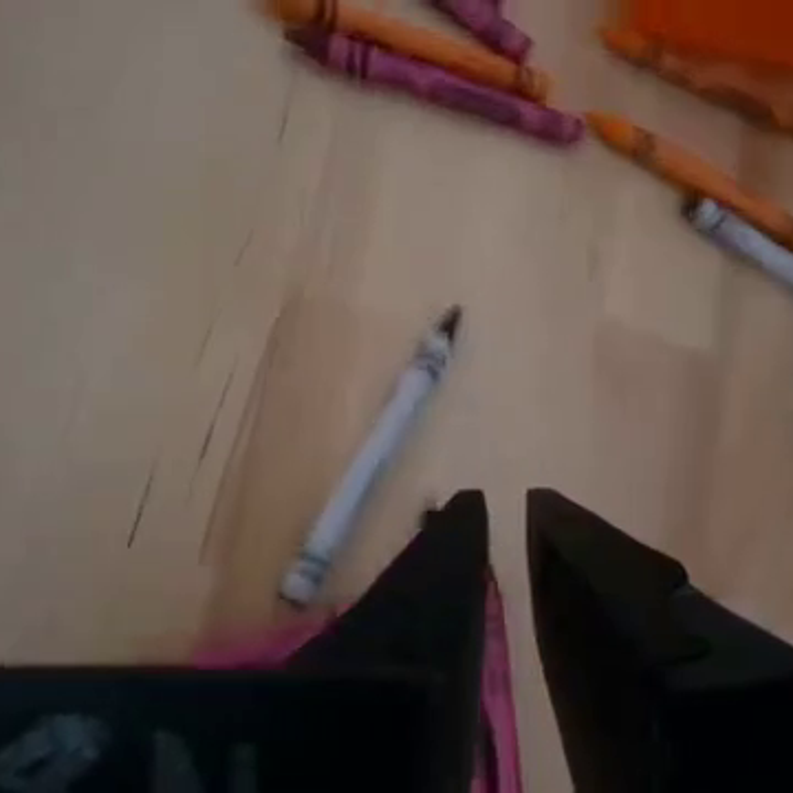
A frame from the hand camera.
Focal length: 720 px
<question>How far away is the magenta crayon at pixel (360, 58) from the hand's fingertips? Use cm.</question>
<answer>15.6 centimetres</answer>
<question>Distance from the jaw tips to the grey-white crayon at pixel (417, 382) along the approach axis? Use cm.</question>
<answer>9.3 centimetres</answer>
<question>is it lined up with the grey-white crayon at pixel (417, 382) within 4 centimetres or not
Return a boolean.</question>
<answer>True</answer>
